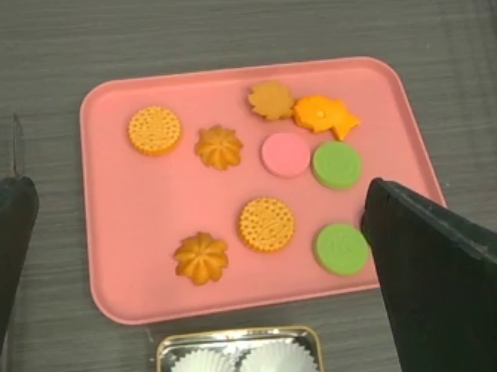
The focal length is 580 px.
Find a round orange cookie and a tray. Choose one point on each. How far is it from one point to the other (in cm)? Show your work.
Round orange cookie: pixel (266, 220), depth ≈ 48.6 cm
Tray: pixel (144, 203), depth ≈ 49.7 cm
Difference across the image ≈ 10.3 cm
Depth difference = 49.7 - 48.6 = 1.1 cm
Distance = sqrt(difference across the image^2 + depth difference^2) = sqrt(10.3^2 + 1.1^2) = 10.4 cm
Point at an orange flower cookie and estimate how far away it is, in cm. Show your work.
Pixel: (201, 257)
Edges: (179, 248), (222, 269)
Span in pixels = sqrt((222 - 179)^2 + (269 - 248)^2) = 48 px
True span ≈ 3.8 cm
Depth = focal length * true span / span in pixels = 580 * 3.8 / 48 = 45.9 cm
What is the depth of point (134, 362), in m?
0.437
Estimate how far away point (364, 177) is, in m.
0.521
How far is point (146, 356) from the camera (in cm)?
44.0
